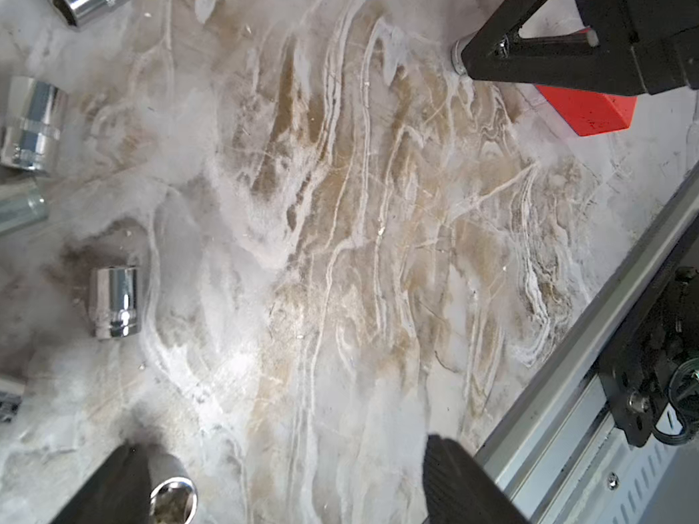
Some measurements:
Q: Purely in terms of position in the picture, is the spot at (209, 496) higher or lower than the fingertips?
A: lower
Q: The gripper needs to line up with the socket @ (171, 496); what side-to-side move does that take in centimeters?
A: 3.5 to the left
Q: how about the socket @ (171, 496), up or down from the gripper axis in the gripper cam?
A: down
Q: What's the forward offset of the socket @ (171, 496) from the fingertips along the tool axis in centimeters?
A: 2.3
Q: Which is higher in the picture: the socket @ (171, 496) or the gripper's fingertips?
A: the gripper's fingertips
